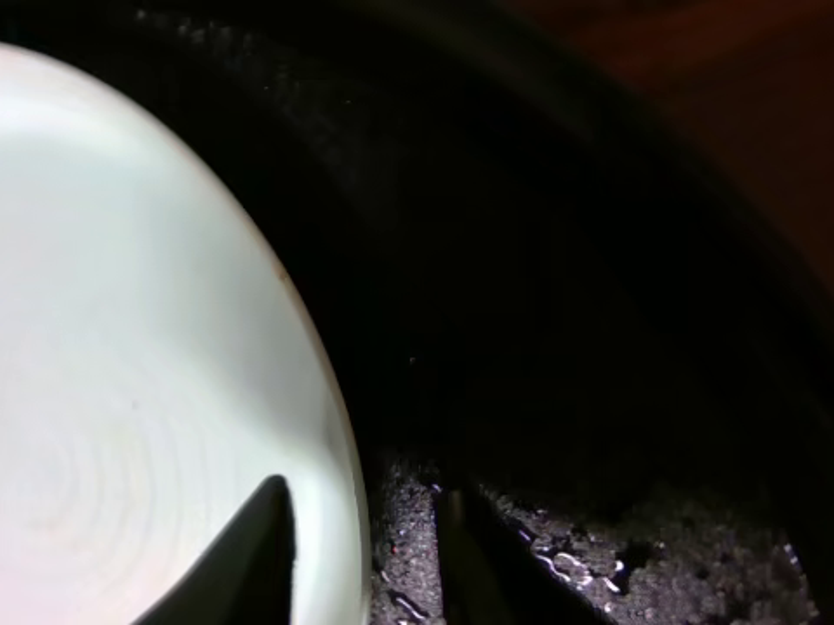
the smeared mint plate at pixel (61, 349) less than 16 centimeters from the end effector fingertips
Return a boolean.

true

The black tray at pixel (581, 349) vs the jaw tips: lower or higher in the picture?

higher

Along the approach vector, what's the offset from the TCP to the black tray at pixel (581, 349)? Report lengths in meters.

roughly 0.015 meters

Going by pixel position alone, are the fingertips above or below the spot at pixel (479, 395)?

below

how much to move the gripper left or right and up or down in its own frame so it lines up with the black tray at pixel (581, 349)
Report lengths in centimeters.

right by 4.1 centimeters and up by 2.4 centimeters

